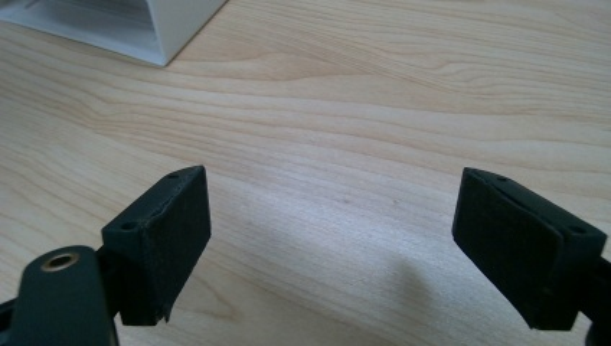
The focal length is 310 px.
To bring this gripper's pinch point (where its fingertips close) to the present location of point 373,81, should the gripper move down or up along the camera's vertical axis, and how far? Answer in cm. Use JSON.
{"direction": "up", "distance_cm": 5.6}

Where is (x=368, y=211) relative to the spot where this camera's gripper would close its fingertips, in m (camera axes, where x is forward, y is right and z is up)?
(0.016, 0.017, -0.009)

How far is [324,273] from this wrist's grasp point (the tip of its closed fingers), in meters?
0.031

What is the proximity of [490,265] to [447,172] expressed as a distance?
0.210 feet

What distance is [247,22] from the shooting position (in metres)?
0.197

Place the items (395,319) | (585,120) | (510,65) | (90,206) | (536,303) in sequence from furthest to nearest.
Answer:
(510,65) → (585,120) → (90,206) → (395,319) → (536,303)

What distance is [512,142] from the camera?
0.146 m

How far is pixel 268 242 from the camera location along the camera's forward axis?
0.122 metres

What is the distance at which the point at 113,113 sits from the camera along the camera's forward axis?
0.159 m

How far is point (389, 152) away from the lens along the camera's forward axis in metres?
0.144

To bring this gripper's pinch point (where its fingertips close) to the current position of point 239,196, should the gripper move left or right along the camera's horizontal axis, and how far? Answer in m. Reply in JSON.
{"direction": "left", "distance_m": 0.036}

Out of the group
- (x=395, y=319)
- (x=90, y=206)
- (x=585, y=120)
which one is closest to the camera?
(x=395, y=319)

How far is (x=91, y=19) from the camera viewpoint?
0.199 metres

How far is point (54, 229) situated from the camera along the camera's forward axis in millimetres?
126

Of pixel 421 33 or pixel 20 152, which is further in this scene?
pixel 421 33

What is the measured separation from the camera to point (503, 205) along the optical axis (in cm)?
7.6

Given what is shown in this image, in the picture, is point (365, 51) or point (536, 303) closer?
point (536, 303)

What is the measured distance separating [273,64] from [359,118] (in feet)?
0.199

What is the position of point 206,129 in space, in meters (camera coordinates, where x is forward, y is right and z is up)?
(0.152, -0.048, 0.021)

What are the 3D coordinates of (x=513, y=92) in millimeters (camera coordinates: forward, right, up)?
(163, 109, 42)

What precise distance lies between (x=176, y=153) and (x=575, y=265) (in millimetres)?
143

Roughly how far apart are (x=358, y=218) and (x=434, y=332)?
0.047 metres

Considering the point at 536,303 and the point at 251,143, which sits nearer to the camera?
the point at 536,303

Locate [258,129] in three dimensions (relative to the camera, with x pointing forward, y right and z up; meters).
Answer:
(0.152, -0.022, 0.021)

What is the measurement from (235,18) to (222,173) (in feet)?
0.383

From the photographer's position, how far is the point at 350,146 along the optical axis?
0.479 feet

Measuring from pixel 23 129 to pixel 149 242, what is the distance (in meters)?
0.145
